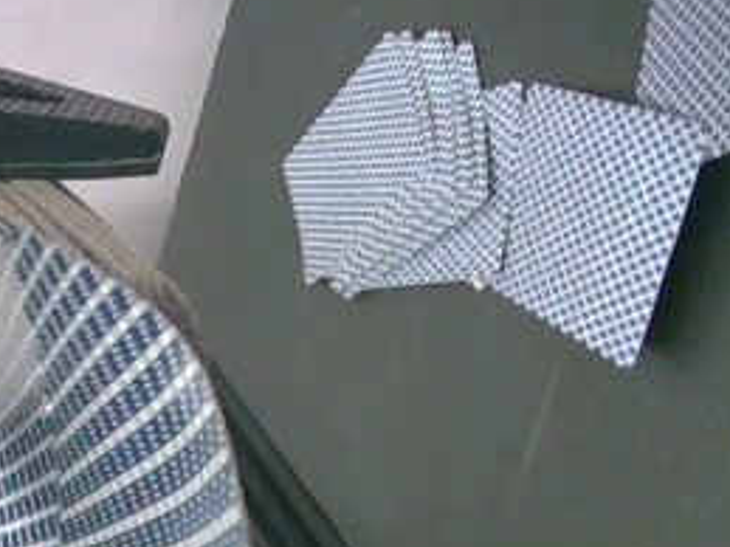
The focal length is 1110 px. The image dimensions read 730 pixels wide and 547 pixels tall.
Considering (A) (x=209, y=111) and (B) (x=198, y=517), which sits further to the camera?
(A) (x=209, y=111)

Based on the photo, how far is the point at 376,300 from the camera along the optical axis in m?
0.41

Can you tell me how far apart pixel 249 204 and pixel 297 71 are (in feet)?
0.21

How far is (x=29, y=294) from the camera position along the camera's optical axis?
4.94 inches

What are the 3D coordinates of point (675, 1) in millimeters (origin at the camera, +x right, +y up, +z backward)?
(78, 70, -306)

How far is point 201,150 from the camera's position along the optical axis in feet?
1.82

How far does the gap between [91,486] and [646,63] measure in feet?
0.79

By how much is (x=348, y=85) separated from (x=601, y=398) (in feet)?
0.58

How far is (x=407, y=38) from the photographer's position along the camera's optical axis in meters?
0.41

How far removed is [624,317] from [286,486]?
0.19 meters

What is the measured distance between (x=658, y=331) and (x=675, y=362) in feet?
0.03

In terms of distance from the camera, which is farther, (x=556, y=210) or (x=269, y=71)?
(x=269, y=71)

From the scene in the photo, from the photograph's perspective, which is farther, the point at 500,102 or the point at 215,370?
the point at 215,370

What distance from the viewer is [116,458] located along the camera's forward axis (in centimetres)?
10.6

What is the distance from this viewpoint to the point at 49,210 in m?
0.14

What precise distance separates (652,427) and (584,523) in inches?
1.35

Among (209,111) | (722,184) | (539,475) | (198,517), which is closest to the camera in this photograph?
(198,517)

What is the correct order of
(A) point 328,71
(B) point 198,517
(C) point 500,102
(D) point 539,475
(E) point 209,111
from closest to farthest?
(B) point 198,517 → (D) point 539,475 → (C) point 500,102 → (A) point 328,71 → (E) point 209,111

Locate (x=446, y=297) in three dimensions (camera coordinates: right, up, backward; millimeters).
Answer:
(25, -8, -375)

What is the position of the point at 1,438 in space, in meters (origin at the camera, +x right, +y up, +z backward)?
(-0.045, -0.021, -0.133)

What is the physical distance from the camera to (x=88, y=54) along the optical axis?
0.60 m

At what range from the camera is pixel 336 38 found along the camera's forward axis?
0.46m

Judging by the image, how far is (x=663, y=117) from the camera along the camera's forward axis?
29.6 centimetres
